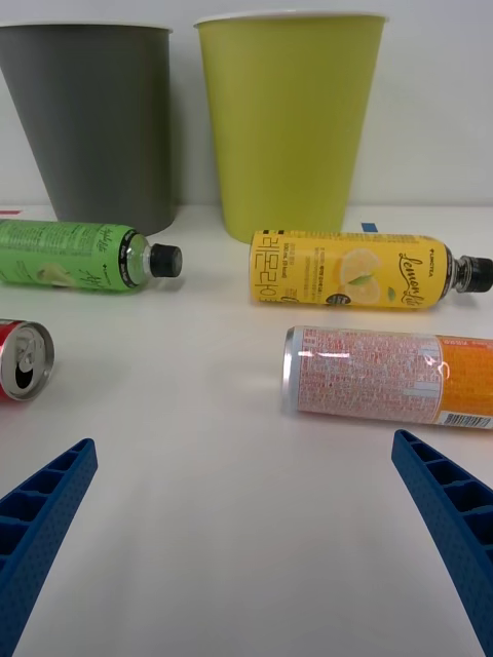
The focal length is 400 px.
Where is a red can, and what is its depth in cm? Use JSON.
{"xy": [22, 359], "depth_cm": 26.1}
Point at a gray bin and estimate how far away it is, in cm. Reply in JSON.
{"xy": [99, 113], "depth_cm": 43.2}
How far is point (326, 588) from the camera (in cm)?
17.1
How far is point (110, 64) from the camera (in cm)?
40.8
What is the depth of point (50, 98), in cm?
41.8
